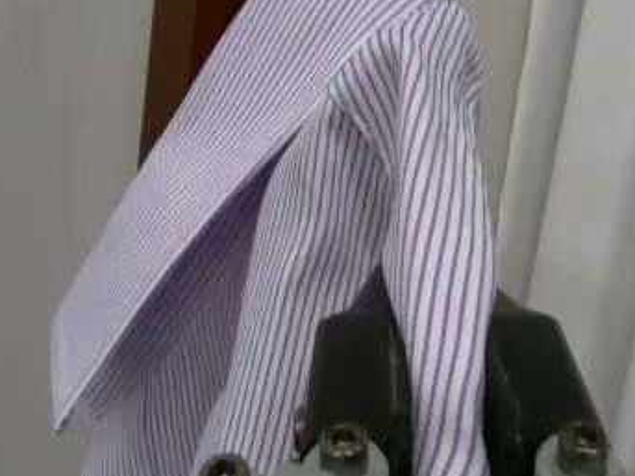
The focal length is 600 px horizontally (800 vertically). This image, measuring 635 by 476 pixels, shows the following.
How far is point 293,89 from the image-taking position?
15.5 centimetres

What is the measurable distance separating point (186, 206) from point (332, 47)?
53 mm

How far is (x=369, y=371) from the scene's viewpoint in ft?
0.349

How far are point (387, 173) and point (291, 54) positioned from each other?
38 millimetres

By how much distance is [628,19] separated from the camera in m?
0.507

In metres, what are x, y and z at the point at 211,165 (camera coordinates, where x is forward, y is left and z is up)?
(0.168, 0.028, 0.014)

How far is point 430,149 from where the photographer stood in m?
0.124

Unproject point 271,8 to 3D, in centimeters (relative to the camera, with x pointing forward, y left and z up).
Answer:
(16.5, 1.2, 4.5)

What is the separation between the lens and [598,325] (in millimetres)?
510

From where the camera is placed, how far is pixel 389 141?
0.451 ft

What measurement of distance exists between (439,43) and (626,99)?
0.441 m

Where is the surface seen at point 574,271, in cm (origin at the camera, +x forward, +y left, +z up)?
(53.0, -23.5, -2.2)

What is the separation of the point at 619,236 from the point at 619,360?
0.081 metres

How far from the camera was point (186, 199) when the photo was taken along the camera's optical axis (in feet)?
0.560

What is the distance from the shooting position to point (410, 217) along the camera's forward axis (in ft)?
0.387

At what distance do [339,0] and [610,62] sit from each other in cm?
45.1

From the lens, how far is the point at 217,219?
6.67 inches
